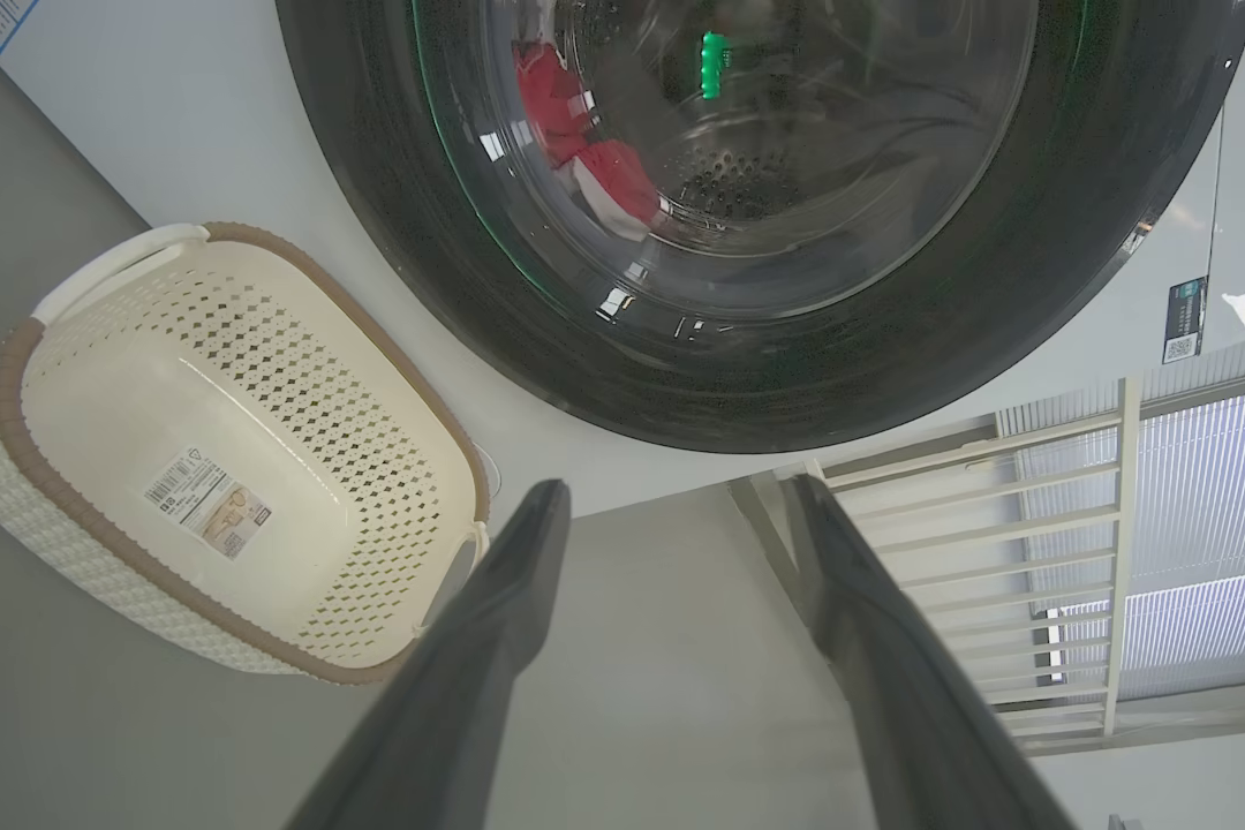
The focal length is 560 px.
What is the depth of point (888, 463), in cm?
165.7
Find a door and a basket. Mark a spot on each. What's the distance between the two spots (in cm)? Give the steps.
Door: at (976, 311), depth ~ 35.3 cm
Basket: at (285, 345), depth ~ 44.0 cm
Offset in the image plane ~ 50.5 cm
Depth offset = 44.0 - 35.3 = 8.7 cm
Straight-line distance = sqrt(offset in the image plane**2 + depth offset**2) = sqrt(50.5**2 + 8.7**2) = 51.2 cm
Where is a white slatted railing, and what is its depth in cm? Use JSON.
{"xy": [976, 543], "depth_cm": 174.9}
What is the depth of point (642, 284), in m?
0.413
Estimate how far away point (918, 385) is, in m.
0.381
